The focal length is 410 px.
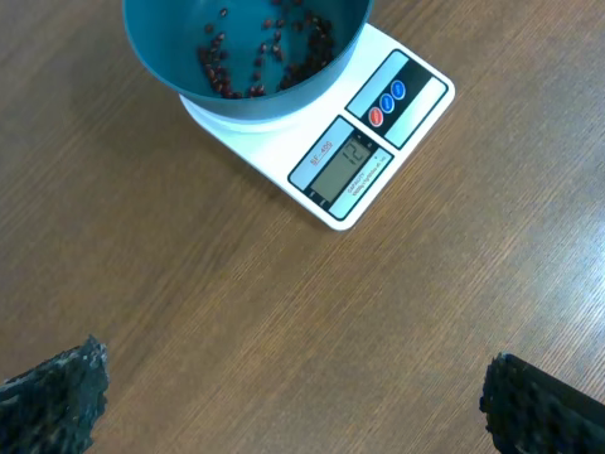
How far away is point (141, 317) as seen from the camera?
0.332m

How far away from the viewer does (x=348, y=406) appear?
0.300 metres

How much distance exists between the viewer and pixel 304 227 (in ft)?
1.090

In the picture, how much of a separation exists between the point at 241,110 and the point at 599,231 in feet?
0.909

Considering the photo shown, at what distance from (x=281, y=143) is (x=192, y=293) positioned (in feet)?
0.461

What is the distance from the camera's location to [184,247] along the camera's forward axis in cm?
34.1

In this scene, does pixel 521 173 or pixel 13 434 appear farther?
pixel 521 173

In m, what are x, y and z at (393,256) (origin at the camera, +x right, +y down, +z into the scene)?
(0.071, 0.023, 0.319)

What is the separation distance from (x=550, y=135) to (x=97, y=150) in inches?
15.22

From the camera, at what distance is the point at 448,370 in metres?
0.297

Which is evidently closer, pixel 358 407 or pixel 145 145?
pixel 358 407

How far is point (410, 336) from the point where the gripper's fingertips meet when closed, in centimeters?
23.0

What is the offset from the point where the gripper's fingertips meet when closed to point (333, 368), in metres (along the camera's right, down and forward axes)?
(0.024, 0.073, 0.212)

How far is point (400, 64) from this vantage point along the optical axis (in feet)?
1.084

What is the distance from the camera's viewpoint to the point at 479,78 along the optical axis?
342mm

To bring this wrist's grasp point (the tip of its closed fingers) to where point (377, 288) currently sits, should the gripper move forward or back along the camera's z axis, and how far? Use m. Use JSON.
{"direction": "forward", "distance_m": 0.220}

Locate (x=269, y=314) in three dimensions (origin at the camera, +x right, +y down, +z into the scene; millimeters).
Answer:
(-26, 69, 321)

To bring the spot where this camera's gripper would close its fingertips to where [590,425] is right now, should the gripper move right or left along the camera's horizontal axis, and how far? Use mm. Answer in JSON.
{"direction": "right", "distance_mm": 48}

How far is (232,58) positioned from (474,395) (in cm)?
31.4

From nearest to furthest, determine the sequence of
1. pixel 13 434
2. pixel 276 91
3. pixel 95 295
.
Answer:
1. pixel 13 434
2. pixel 276 91
3. pixel 95 295

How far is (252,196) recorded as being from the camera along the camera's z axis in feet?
1.125

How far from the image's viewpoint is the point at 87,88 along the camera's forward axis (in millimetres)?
386

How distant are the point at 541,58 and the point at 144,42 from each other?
314mm

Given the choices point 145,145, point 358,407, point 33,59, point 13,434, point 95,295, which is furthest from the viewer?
point 33,59

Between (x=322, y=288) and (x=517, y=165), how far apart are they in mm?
182

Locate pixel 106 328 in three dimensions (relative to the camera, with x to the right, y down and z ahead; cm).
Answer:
(-16.1, 8.3, 33.4)
